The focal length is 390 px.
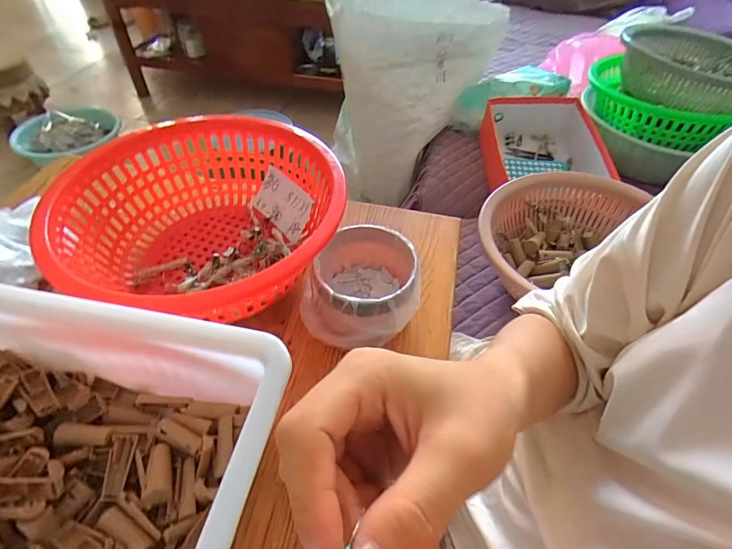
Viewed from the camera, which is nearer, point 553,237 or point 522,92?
point 553,237

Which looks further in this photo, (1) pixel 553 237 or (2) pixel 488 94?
(2) pixel 488 94

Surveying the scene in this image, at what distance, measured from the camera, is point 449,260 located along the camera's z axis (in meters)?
0.54

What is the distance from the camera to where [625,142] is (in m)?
0.73

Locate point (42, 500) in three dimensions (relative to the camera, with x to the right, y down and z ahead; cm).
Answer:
(-24.8, 17.4, 30.2)

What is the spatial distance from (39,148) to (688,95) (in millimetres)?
1811

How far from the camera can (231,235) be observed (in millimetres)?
558

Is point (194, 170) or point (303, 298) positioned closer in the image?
point (303, 298)

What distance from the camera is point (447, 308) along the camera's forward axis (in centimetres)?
49.5

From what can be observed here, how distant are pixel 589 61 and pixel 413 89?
47.1 centimetres

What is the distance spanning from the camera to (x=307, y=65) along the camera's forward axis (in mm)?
1742

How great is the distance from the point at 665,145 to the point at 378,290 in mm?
635

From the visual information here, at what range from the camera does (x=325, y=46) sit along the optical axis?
1804mm

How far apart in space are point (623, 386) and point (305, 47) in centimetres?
191.0

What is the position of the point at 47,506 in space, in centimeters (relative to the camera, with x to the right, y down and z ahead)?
(-24.5, 17.8, 30.2)

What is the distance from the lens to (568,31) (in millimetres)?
1330

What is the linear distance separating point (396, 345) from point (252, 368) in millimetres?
183

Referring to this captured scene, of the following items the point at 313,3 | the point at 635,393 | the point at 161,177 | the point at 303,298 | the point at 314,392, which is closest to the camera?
the point at 314,392

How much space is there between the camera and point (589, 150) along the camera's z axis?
0.81 m

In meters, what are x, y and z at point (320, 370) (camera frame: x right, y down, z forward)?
(-0.050, 0.105, 0.430)

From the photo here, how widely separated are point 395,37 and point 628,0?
1161mm

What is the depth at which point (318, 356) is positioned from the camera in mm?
441

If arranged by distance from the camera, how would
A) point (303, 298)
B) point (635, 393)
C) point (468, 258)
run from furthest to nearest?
point (468, 258) → point (303, 298) → point (635, 393)
